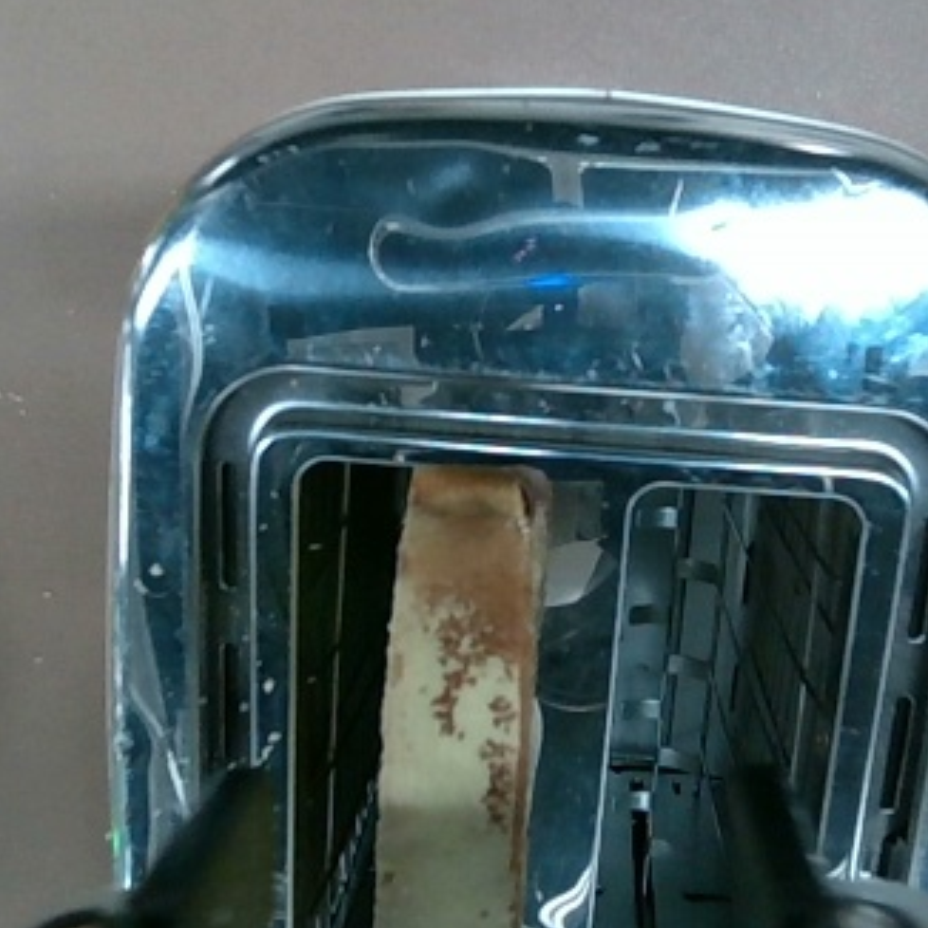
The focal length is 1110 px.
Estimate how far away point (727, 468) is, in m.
0.169
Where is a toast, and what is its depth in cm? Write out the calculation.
Pixel: (454, 721)
Endpoints: (381, 773), (528, 783)
Span in the image = sqrt((528 - 381)^2 + (783 - 773)^2) = 147 px
Actual span: about 1.9 cm
Distance from the camera = focal length * actual span / span in the image = 1110 * 1.9 / 147 = 14.3 cm
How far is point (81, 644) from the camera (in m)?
0.372
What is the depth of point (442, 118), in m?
0.166
